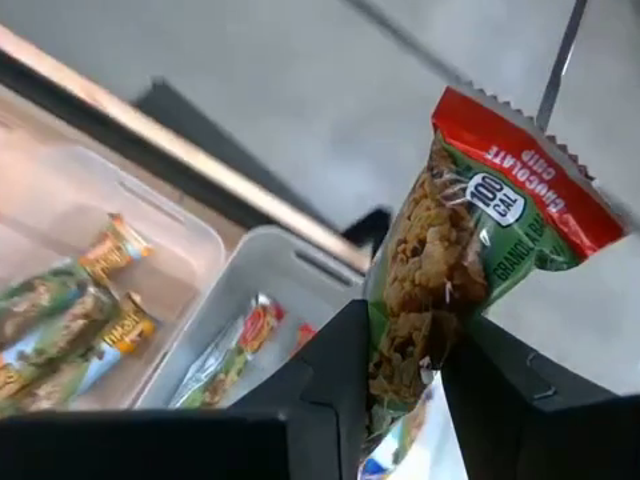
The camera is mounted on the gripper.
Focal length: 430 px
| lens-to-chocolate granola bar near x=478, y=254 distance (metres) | 0.081 |
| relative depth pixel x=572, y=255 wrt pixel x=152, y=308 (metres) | -0.285 |
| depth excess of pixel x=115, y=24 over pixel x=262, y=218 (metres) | 0.951 |
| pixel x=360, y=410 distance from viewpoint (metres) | 0.079 |
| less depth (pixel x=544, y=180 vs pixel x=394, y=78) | pixel x=544, y=180 |
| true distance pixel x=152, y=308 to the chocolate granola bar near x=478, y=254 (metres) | 0.332 |
